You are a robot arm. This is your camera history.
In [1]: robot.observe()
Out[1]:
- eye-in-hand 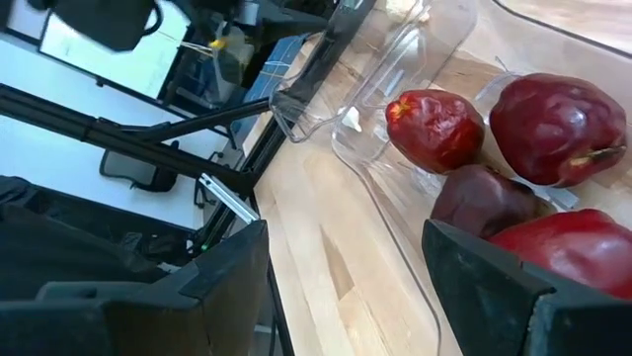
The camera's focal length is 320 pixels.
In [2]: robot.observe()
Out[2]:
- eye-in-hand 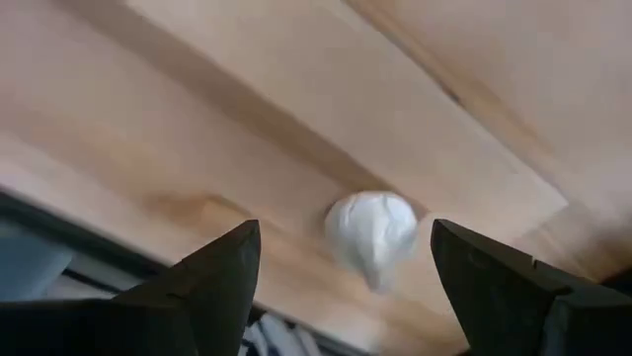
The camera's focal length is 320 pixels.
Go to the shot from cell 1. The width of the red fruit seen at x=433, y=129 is 0.08 m.
